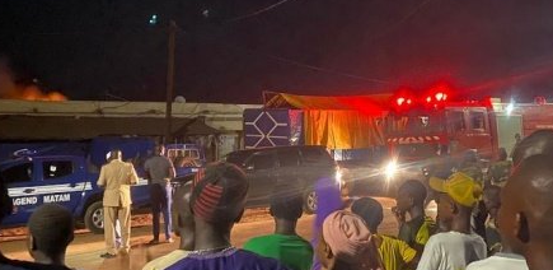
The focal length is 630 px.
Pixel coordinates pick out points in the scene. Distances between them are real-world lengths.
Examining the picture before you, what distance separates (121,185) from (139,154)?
7.14 meters

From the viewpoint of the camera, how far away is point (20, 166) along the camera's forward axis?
1393cm

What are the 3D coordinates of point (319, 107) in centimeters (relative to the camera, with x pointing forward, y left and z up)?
(2114, -146, 92)

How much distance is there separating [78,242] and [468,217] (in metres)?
10.8

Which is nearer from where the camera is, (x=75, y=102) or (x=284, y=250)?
(x=284, y=250)

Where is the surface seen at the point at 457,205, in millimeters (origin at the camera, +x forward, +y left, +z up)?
(4243, -1221, -478)

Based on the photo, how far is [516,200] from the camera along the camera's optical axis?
1923mm

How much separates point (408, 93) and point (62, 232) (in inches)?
594

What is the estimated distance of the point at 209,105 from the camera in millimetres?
29439

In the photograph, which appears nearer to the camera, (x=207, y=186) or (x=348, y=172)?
(x=207, y=186)

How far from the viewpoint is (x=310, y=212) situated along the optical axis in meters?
17.0

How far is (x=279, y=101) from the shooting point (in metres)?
20.9

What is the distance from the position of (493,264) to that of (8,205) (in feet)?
7.33

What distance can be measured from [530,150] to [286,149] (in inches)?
542

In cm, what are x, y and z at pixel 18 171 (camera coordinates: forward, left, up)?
(1390, 576, -81)

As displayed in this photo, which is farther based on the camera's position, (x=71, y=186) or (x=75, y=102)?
(x=75, y=102)

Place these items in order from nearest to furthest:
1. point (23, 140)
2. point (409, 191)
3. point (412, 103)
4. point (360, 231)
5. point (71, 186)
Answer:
1. point (360, 231)
2. point (409, 191)
3. point (71, 186)
4. point (412, 103)
5. point (23, 140)

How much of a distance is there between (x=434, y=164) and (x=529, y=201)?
15756 mm

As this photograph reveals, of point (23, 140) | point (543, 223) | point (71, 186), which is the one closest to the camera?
point (543, 223)

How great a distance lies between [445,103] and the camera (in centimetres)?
1796

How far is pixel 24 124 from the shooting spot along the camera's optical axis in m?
24.1

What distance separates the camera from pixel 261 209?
1839 centimetres

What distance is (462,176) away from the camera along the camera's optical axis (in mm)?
4547
